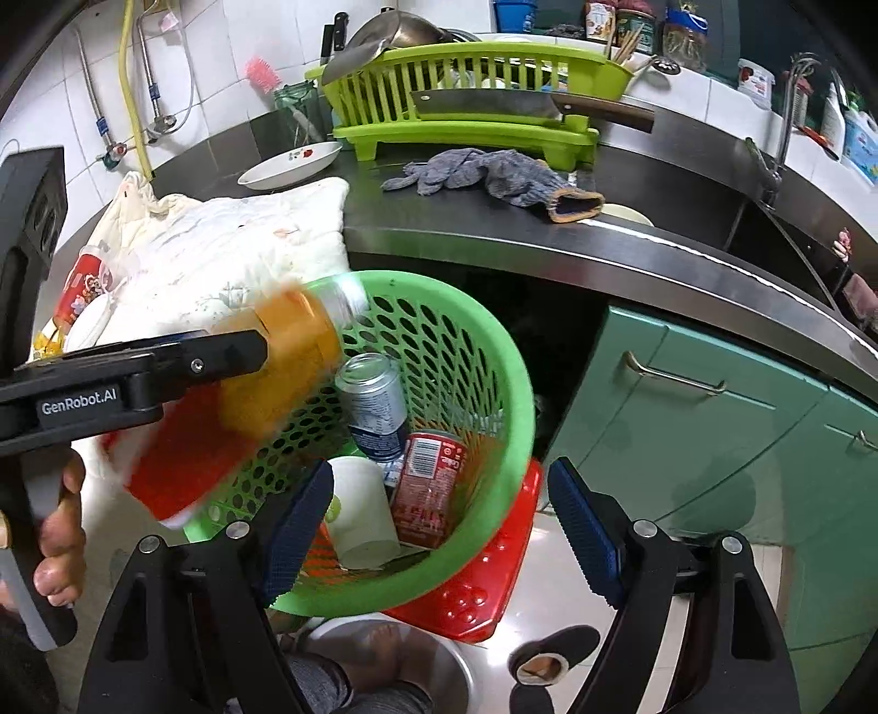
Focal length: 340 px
Which way should the wrist camera pan, left or right, to bring the bottle at x=258, y=396 to the middle of the image?
Left.

If the picture were reflected across its vertical centre line, is the bottle at x=258, y=396 then to the right or left of the red can at x=428, y=489?
Right.

If the bottle at x=258, y=396 gets picked up only if it is not farther from the camera than the silver can at x=373, y=407, does the bottle at x=258, y=396 get picked up?
Yes.

